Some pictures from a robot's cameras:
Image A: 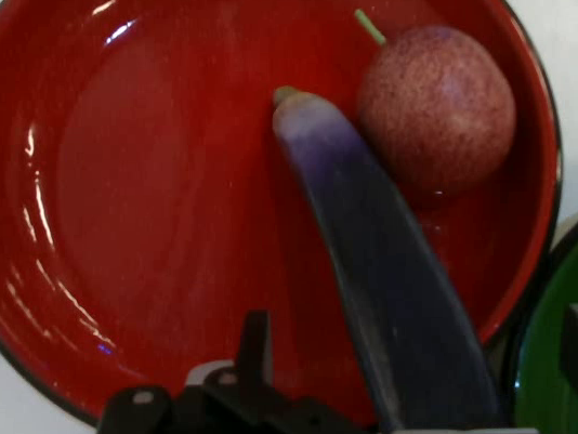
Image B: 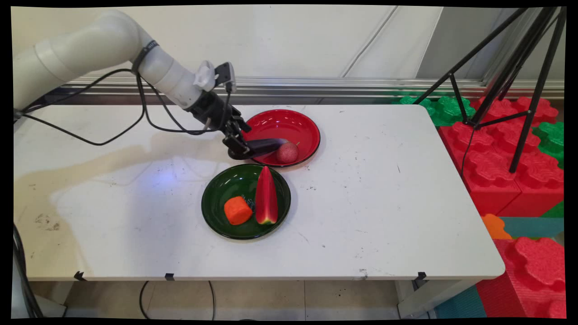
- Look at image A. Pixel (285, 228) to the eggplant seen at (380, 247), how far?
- About 0.077 m, straight-line.
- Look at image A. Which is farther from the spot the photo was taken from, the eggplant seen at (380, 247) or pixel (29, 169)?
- Pixel (29, 169) sits farther back.
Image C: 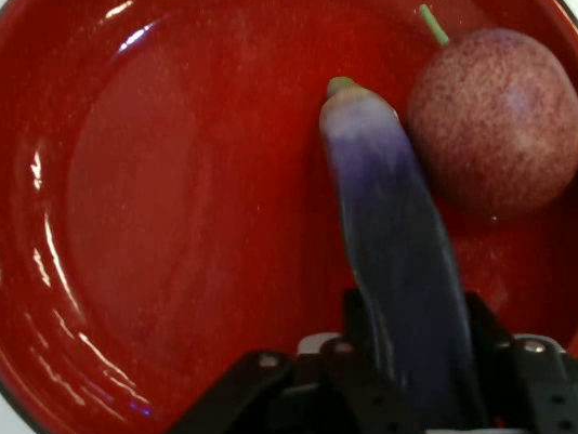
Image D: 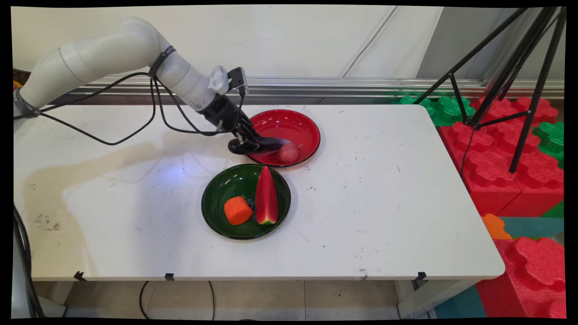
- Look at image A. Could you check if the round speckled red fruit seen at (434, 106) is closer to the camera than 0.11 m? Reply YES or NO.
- NO
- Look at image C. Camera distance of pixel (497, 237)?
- I'd say 0.251 m.
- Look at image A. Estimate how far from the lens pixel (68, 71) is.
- The depth is 0.294 m.
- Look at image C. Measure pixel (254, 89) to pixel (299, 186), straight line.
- I'd say 0.046 m.
